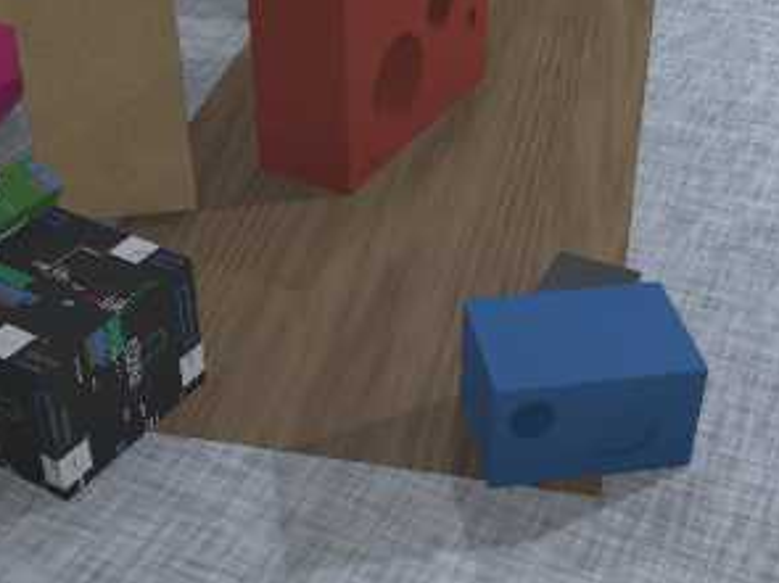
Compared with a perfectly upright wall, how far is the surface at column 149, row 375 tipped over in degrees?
0

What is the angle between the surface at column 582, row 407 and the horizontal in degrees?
90

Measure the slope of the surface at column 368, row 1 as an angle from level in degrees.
90

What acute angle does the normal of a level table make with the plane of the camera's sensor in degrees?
36

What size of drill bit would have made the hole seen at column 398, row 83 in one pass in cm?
5

